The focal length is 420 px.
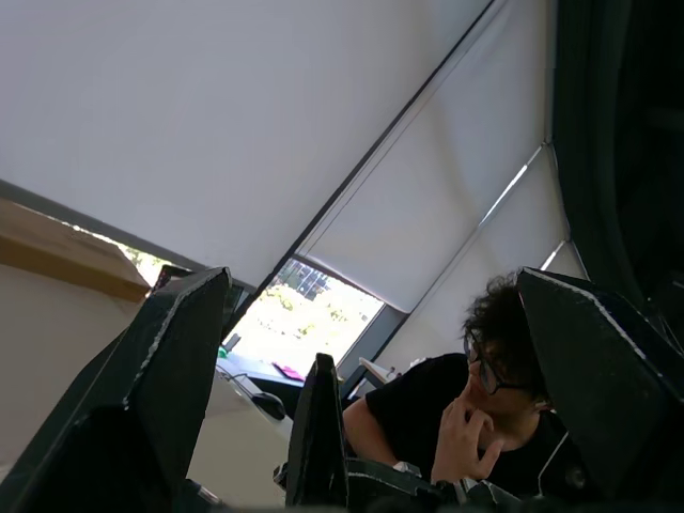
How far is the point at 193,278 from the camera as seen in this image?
90 mm

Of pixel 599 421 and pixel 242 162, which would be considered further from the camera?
pixel 242 162

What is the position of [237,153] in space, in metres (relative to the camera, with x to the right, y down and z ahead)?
(-0.217, -0.214, 0.878)

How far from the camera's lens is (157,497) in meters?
0.067

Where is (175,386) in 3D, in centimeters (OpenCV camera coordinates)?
(-2.8, 2.2, 7.1)

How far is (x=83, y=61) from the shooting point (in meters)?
0.574

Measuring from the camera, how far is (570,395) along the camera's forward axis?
0.081 meters

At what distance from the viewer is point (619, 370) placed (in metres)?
0.067

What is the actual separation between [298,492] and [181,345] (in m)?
0.056

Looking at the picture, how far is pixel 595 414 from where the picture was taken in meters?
0.073

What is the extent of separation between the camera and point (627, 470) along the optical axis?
0.065 meters

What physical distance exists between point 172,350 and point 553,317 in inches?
2.95

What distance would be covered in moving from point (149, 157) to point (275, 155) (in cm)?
29.4

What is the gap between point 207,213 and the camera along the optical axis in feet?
2.944

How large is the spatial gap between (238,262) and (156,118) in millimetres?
416

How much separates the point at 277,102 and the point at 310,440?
87.0 cm

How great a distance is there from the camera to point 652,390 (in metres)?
0.061

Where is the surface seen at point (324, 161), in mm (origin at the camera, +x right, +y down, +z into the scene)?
(-45, -240, 1079)

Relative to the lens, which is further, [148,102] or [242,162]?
[242,162]

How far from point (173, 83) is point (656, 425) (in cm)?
78.2

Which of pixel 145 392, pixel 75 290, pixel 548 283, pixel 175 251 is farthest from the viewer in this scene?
pixel 175 251

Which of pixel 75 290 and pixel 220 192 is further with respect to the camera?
pixel 220 192

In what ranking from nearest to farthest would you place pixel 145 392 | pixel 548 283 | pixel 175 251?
pixel 145 392 < pixel 548 283 < pixel 175 251
